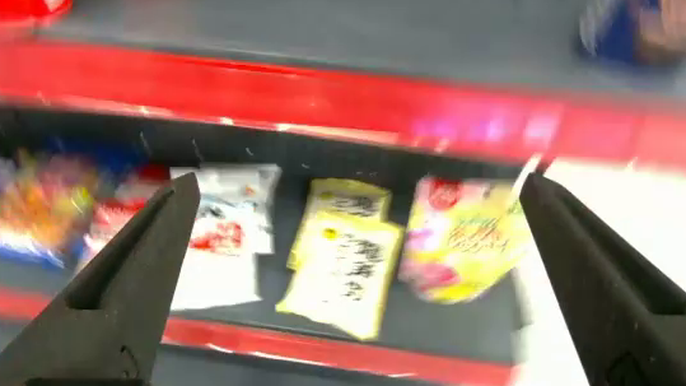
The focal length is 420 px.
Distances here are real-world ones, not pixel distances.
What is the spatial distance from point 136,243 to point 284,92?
0.175 meters

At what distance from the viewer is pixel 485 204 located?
0.511 m

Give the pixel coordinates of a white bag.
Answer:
[225,222]

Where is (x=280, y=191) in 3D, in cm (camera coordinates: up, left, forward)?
(0.1, 11.0, 75.0)

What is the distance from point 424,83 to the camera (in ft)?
0.814

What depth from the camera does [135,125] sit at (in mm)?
726

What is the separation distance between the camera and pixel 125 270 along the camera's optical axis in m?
0.086

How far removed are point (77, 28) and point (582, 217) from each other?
0.303 meters

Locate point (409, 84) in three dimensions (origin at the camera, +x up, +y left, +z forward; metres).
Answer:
(0.063, -0.039, 0.249)

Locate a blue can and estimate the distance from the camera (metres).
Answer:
(651, 19), 0.241 metres

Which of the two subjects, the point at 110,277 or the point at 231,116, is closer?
the point at 110,277

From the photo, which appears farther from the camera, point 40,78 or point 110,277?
point 40,78

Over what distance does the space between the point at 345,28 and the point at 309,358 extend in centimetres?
46.5

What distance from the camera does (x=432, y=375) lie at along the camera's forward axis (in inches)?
23.41

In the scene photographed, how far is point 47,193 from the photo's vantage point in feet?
2.221

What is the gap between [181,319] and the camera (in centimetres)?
58.3

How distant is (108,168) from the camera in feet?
2.365

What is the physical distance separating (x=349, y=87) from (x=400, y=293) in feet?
1.464
